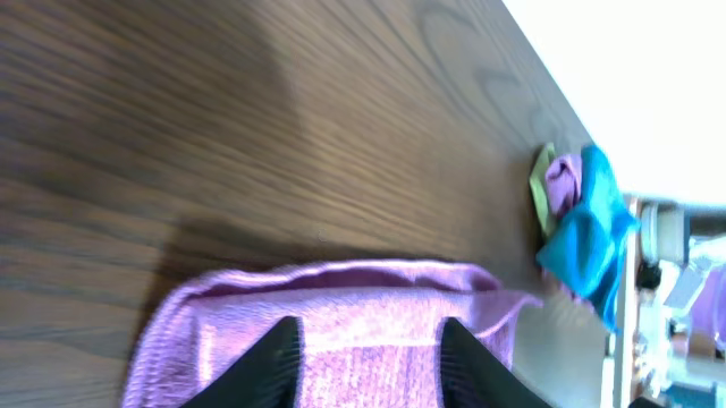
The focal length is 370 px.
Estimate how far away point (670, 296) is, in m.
1.111
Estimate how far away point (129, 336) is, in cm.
14.1
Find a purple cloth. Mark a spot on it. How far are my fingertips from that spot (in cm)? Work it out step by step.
Where the fingertips would meet: pixel (361, 334), depth ≈ 9.5 cm
Purple cloth: pixel (563, 176), depth ≈ 43.3 cm
Forward = object depth - fingertip depth = 43.3 - 9.5 = 33.8 cm
Right of the fingertips ≈ 23.4 cm
Down from the fingertips ≈ -6.7 cm
Distance = √(forward² + right² + down²) = √(33.8² + 23.4² + (-6.7)²) = 41.7 cm
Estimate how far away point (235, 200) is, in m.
0.172
